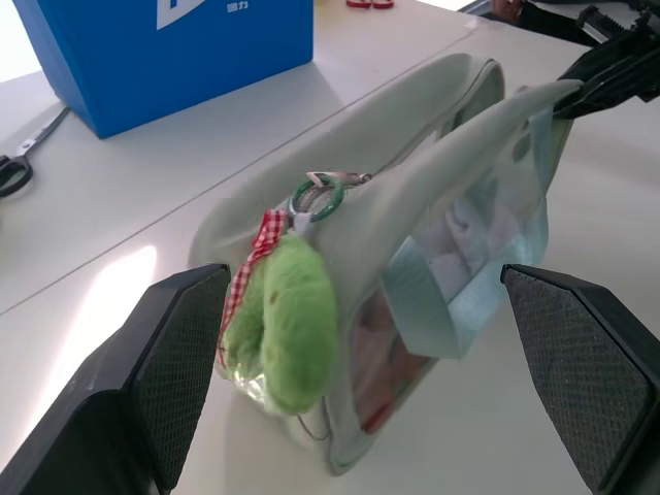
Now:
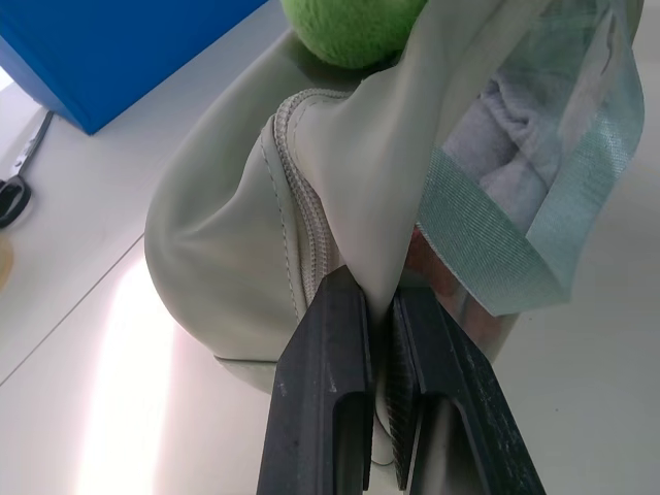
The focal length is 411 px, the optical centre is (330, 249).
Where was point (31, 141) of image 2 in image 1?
[43, 129]
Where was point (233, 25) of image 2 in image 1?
[250, 82]
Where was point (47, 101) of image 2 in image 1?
[71, 100]
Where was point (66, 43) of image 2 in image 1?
[109, 62]
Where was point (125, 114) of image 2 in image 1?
[137, 130]
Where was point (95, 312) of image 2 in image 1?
[73, 291]
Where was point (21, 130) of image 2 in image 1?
[34, 116]
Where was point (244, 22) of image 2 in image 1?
[261, 82]
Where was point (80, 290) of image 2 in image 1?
[63, 269]
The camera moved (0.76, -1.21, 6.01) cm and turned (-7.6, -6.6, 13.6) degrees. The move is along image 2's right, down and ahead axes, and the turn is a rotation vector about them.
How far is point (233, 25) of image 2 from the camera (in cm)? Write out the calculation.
Match in image 1: (250, 82)
Lens distortion: small
Corrected for the turn = (250, 82) rotated by (7.6, 6.6, -13.6) degrees = (250, 39)
Disparity in x = 250 - 233 = 17 px
Pixels from centre = 250 - 330 = -80 px
Depth = (focal length * move right - pixels from centre * move ahead) / disparity = (411 * 0.76 - (-80) * 6.01) / 17 = (312.36 - (-480.8)) / 17 = 793.16 / 17 = 46.7 cm
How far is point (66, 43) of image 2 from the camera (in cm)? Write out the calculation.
Match in image 1: (109, 62)
Lens distortion: small
Corrected for the turn = (109, 62) rotated by (7.6, 6.6, -13.6) degrees = (112, 60)
Disparity in x = 112 - 66 = 46 px
Pixels from centre = 112 - 330 = -218 px
Depth = (focal length * move right - pixels from centre * move ahead) / disparity = (411 * 0.76 - (-218) * 6.01) / 46 = (312.36 - (-1310.18)) / 46 = 1622.54 / 46 = 35.3 cm
